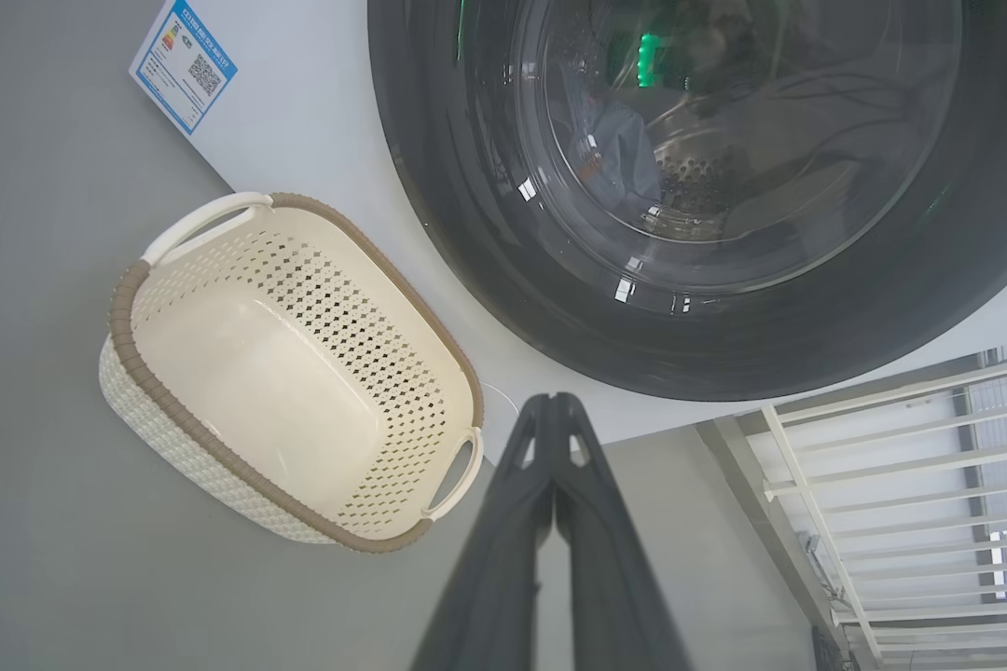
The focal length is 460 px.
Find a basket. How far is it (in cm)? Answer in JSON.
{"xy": [286, 374], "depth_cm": 46.6}
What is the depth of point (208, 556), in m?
0.349
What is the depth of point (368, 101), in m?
0.362
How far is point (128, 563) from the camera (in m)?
0.307
